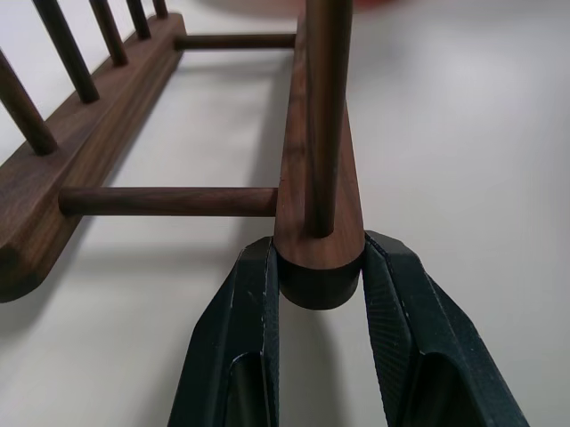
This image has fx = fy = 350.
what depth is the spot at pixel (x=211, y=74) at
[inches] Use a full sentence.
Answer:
Relative to the camera, the spot at pixel (x=211, y=74) sits at a depth of 8.7 inches.
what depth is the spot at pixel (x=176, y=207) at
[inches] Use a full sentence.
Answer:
Relative to the camera, the spot at pixel (x=176, y=207) sits at a depth of 4.3 inches.
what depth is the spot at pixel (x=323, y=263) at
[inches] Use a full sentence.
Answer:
Relative to the camera, the spot at pixel (x=323, y=263) sits at a depth of 3.2 inches.
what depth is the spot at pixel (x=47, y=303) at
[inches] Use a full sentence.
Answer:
Relative to the camera, the spot at pixel (x=47, y=303) sits at a depth of 4.8 inches.
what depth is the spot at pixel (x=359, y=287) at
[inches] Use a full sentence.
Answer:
Relative to the camera, the spot at pixel (x=359, y=287) sits at a depth of 4.6 inches.
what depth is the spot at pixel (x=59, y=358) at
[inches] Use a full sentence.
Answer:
Relative to the camera, the spot at pixel (x=59, y=358) sits at a depth of 4.3 inches.
